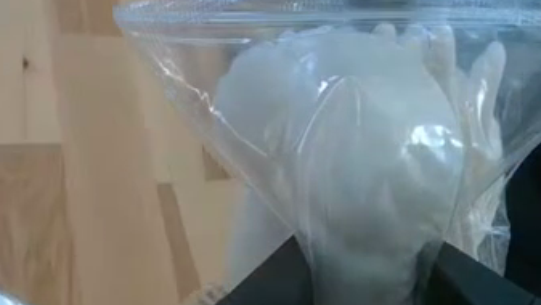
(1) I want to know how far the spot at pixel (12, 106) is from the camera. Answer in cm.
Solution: roughly 27.3 cm
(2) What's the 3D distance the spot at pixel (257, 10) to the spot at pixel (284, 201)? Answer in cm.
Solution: roughly 4.1 cm
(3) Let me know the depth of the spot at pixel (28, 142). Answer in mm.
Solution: roughly 267 mm
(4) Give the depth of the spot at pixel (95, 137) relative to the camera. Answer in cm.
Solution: roughly 28.3 cm
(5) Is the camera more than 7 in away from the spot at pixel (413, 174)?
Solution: no
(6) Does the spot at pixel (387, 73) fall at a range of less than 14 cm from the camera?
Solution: yes
